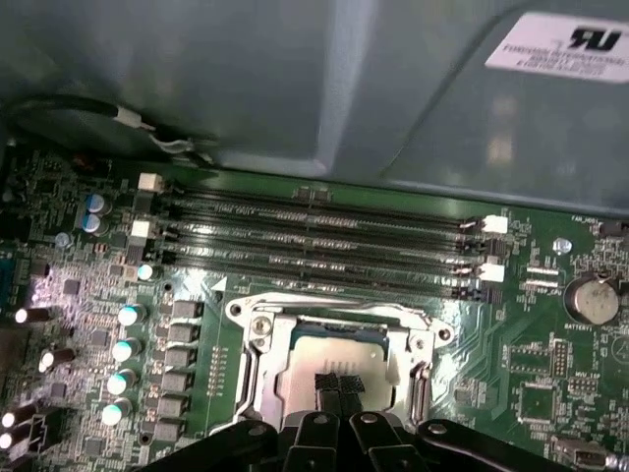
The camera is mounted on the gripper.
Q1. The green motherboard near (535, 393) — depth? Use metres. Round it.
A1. 0.17 metres

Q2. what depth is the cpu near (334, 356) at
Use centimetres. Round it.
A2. 16 centimetres

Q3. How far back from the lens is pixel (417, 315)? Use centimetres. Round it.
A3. 17 centimetres

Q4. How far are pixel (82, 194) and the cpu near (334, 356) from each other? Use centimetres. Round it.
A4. 14 centimetres

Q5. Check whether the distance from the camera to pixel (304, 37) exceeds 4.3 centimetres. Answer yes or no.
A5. yes

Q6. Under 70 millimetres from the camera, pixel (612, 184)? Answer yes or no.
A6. no

